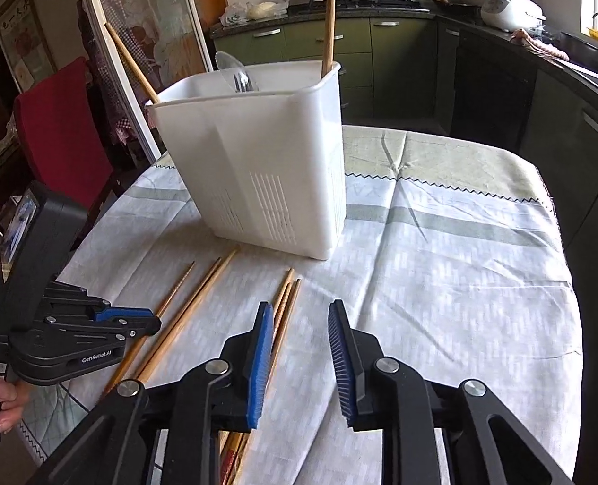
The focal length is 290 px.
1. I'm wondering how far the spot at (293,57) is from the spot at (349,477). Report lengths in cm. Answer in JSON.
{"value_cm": 171.2}
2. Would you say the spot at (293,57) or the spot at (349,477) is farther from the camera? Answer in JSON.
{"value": "spot at (293,57)"}
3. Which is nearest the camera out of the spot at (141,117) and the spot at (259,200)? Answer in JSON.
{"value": "spot at (259,200)"}
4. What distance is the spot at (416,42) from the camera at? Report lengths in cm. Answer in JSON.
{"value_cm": 123.6}
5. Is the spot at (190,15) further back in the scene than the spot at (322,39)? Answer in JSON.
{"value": false}
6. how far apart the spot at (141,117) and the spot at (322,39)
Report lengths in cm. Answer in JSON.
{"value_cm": 106.6}
